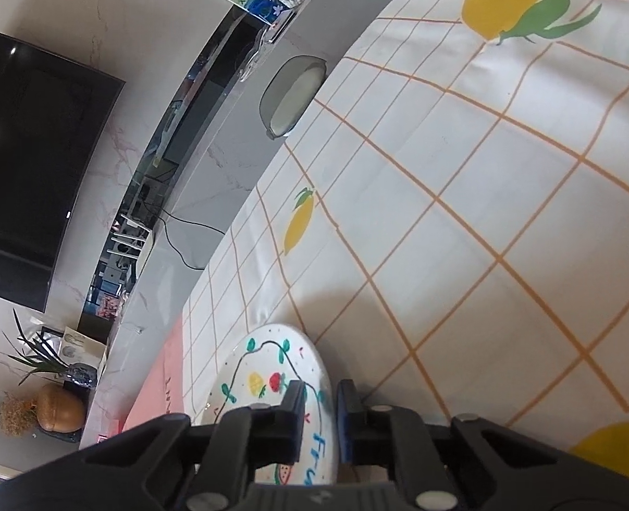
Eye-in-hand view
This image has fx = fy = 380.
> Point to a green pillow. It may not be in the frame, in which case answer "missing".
missing
> What is the distance between the camera and pixel (161, 317), in cm? Roughly is fine. Write numbers in words.
one hundred fifty-eight centimetres
> How far off is pixel (401, 222) from whoever took this picture, in cm? Roughly is fine. Write numbers in words.
seventeen centimetres
> what is distance of the lemon-print checked cloth at (511, 216) to the camera
In cm, please. Roughly is fine. Write numbers in words. It may not be in the frame, in which case answer "missing".
thirteen centimetres
